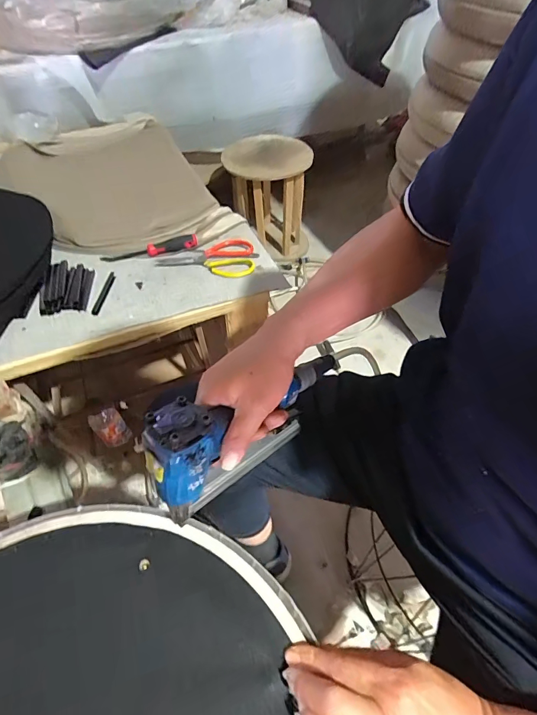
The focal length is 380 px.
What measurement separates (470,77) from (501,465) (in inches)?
33.78

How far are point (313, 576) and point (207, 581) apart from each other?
0.586m

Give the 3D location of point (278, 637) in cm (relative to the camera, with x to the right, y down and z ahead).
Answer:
(0.9, 25.3, 34.6)

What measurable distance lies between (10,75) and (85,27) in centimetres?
25.5

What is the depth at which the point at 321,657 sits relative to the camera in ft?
1.051

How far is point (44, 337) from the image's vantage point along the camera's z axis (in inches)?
25.64

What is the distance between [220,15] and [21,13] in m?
0.549

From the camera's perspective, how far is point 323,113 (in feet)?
4.822

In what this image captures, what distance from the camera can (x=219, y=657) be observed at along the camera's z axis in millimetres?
345

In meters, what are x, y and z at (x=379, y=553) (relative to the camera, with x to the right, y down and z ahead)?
(0.208, 0.369, 0.720)

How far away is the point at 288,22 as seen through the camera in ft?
4.085

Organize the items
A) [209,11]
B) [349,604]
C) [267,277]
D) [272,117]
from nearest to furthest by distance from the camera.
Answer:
[267,277] → [349,604] → [209,11] → [272,117]

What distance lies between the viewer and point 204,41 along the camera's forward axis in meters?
1.179

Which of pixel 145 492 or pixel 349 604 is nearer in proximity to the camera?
pixel 349 604

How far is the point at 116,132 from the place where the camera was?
114.2 centimetres

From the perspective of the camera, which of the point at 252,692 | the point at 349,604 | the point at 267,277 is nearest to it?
the point at 252,692

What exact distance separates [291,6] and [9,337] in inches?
54.02

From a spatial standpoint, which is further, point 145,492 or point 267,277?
point 145,492

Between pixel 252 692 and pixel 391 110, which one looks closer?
pixel 252 692

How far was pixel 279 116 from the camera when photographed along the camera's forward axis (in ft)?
4.561

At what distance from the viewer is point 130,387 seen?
1.074 m

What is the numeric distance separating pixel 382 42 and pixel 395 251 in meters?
1.351

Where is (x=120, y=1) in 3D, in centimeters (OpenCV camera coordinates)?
(-38.7, -93.1, 100.4)
